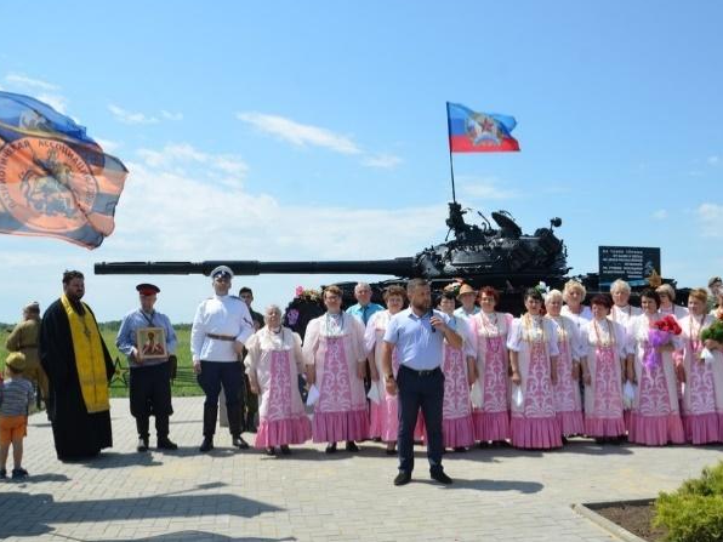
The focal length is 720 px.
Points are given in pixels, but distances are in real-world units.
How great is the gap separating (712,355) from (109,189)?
696 centimetres

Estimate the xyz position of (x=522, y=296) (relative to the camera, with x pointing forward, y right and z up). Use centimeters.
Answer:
(1203, 269, -43)

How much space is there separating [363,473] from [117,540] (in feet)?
8.71

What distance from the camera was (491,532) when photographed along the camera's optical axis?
195 inches

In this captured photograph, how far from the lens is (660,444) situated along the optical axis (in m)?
8.27

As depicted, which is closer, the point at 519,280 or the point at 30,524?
the point at 30,524

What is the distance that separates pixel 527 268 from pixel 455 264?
1.28 metres

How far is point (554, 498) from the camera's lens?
5.84m

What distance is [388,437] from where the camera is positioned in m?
8.01

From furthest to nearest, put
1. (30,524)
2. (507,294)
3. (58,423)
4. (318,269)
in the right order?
(318,269) → (507,294) → (58,423) → (30,524)

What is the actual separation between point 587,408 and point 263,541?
497 centimetres

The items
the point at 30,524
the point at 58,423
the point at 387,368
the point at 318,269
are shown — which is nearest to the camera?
the point at 30,524

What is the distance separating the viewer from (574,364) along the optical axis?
335 inches

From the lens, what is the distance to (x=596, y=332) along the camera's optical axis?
8622 millimetres

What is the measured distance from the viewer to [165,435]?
29.4 ft

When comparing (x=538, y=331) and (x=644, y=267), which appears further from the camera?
(x=644, y=267)

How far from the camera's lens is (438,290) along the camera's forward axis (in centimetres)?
1233

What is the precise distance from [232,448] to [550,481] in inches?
160

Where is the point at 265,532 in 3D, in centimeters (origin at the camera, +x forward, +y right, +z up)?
(505, -67, -182)

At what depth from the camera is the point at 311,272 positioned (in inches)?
583

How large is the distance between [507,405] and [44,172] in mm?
5533

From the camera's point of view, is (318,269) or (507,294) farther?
(318,269)

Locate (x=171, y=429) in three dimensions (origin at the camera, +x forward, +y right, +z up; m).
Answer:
(10.92, -2.84, -2.38)
